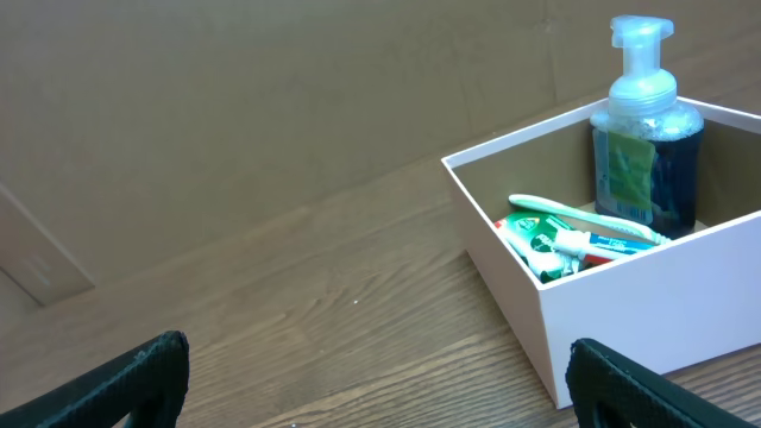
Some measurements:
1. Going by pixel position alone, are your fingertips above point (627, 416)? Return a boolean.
True.
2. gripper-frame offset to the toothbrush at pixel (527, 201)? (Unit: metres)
Right 0.135 m, down 0.074 m, forward 0.256 m.
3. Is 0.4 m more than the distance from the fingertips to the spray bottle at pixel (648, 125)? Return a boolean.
True
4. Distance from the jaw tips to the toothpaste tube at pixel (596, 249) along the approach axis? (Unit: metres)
0.170 m.
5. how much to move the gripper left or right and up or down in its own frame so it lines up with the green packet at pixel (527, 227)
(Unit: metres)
Right 0.129 m, down 0.088 m.
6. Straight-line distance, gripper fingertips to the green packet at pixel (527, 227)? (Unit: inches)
11.0 in.
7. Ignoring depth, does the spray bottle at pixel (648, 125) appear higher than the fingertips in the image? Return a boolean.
True.
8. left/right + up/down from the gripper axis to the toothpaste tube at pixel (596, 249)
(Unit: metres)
Right 0.156 m, down 0.073 m.
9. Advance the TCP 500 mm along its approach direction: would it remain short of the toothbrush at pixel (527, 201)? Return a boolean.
False
